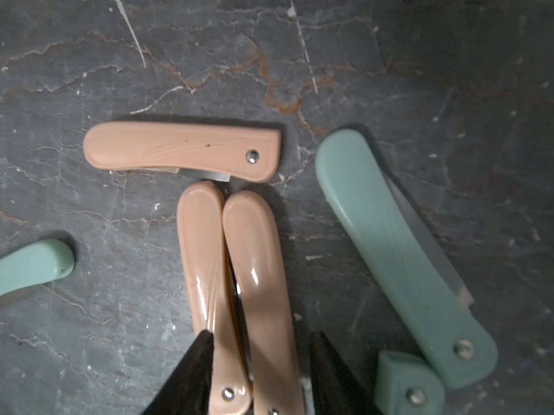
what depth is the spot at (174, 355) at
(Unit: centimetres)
The camera is 11.8 centimetres from the spot at (174, 355).
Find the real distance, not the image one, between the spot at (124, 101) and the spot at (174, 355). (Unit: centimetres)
Close to 12.7 centimetres.
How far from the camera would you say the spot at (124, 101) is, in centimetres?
Close to 11.9 centimetres.
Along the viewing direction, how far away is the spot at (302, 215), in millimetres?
105 millimetres, roughly.
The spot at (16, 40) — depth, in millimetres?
The spot at (16, 40) sits about 131 millimetres away.
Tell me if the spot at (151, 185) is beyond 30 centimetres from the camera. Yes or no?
No.
